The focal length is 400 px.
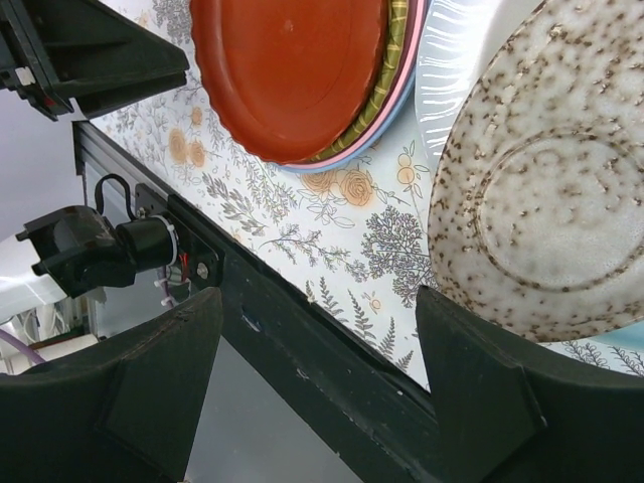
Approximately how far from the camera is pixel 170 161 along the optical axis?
0.47 metres

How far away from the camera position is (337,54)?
9.33 inches

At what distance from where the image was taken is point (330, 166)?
10.40 inches

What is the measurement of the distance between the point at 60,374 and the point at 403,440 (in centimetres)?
31.0

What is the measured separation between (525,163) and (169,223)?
0.41 m

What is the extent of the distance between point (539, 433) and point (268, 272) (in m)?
0.34

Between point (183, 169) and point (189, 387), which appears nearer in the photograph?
point (189, 387)

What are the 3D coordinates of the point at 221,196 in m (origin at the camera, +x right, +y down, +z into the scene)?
(-0.105, -0.051, 0.412)

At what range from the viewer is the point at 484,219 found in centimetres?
18.0

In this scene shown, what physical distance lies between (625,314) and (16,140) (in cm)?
75.1

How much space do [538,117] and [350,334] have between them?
22.5cm

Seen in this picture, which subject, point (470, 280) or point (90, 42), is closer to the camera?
point (470, 280)

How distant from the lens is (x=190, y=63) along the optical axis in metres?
0.39

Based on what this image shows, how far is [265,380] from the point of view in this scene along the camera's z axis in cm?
44.1

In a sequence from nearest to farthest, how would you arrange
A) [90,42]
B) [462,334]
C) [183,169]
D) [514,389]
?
1. [514,389]
2. [462,334]
3. [90,42]
4. [183,169]

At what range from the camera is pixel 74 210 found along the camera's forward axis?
1.337 ft

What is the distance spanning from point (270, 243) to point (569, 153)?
0.868ft

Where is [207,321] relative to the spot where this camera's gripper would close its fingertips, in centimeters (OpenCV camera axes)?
(-3.7, 0.6, -1.8)

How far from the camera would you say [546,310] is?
16.3 centimetres

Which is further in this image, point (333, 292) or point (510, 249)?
point (333, 292)

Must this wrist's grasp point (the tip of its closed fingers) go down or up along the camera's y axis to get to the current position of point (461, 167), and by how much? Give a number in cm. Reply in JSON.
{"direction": "up", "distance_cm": 5.6}

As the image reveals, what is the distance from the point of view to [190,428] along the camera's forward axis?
0.12 m

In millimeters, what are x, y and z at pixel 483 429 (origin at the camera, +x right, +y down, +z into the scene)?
(36, 41, 88)

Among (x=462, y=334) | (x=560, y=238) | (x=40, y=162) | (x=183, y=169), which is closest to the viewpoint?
(x=462, y=334)

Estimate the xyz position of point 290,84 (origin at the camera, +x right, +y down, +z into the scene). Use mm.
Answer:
(-22, -111, 270)

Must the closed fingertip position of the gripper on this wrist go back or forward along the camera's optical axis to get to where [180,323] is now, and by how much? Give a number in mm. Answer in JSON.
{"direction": "back", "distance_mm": 43}

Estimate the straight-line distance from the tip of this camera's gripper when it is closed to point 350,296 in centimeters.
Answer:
17.5
